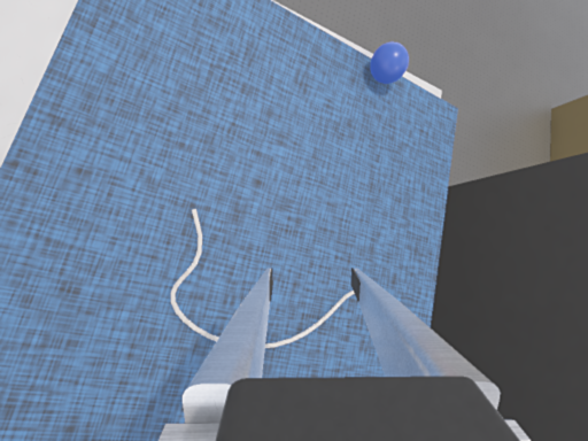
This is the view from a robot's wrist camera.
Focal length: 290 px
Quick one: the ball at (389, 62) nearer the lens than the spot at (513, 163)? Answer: Yes.
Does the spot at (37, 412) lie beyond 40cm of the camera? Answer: No.
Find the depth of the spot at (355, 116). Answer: 34cm.
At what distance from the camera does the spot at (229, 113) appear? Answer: 28cm.
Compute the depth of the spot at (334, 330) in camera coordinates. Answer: 30cm.
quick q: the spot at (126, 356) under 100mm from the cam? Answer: No.
